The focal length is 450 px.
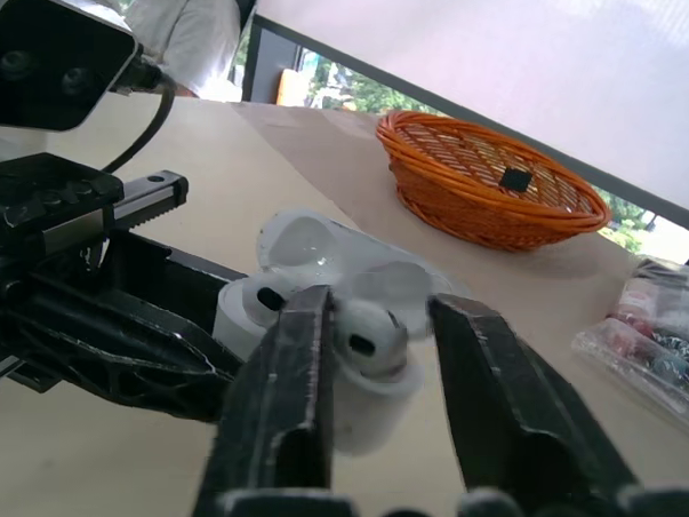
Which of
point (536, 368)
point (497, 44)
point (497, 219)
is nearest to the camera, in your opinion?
point (536, 368)

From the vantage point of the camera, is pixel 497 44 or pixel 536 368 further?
pixel 497 44

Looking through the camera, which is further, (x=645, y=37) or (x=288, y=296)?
(x=645, y=37)

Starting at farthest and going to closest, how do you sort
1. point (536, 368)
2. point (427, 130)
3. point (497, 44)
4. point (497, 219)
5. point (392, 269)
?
1. point (497, 44)
2. point (427, 130)
3. point (497, 219)
4. point (392, 269)
5. point (536, 368)

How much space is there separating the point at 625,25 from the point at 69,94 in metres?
0.822

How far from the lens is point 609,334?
33.0cm

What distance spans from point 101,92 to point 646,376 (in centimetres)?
35.4

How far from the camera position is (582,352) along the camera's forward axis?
1.087 feet

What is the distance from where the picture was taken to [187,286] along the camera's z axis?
0.445 ft

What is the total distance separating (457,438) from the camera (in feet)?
0.268

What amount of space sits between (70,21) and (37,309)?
2.85 inches

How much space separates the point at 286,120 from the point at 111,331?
22.69 inches

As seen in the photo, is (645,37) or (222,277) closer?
(222,277)

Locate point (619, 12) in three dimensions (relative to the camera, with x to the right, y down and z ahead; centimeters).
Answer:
(43.2, -38.7, 68.5)

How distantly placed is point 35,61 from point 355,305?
0.103 meters

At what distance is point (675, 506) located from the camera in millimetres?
50

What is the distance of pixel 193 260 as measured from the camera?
14.1 centimetres

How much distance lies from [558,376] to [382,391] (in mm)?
43

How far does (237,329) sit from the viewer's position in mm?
108

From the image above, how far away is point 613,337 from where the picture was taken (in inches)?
12.90

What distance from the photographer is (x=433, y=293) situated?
11.1cm

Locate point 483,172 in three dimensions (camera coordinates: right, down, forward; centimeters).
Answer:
(18.5, -11.4, 58.8)

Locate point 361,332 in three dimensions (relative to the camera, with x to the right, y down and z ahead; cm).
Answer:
(0.4, 1.7, 10.1)
